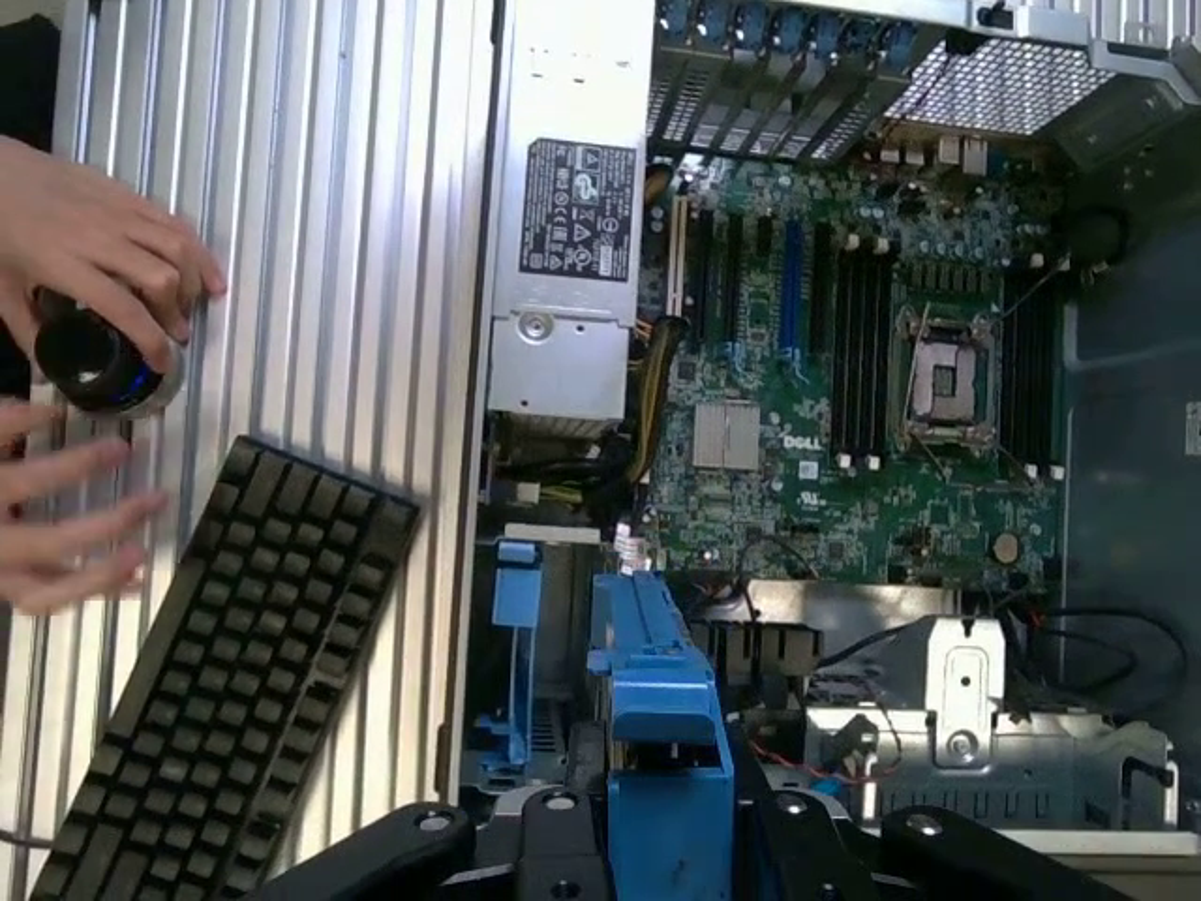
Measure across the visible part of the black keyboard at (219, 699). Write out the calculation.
True span: about 12.0 cm
Endpoints: (137, 660), (318, 747)
Span in the image = sqrt((318 - 137)^2 + (747 - 660)^2) = 201 px
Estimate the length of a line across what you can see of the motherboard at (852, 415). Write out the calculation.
True span: about 28.6 cm
Endpoints: (850, 580), (856, 165)
Span in the image = sqrt((856 - 850)^2 + (580 - 165)^2) = 415 px
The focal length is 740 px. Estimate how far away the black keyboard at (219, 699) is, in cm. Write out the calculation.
Depth = focal length * true span / span in the image = 740 * 12.0 / 201 = 44.2 cm
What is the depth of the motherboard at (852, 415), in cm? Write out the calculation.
Depth = focal length * true span / span in the image = 740 * 28.6 / 415 = 51.0 cm
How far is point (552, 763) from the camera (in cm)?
38.3
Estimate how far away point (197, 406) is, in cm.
47.5
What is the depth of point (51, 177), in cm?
44.1
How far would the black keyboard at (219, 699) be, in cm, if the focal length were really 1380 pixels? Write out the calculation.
Depth = focal length * true span / span in the image = 1380 * 12.0 / 201 = 82.4 cm
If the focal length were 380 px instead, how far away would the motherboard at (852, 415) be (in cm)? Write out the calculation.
Depth = focal length * true span / span in the image = 380 * 28.6 / 415 = 26.2 cm
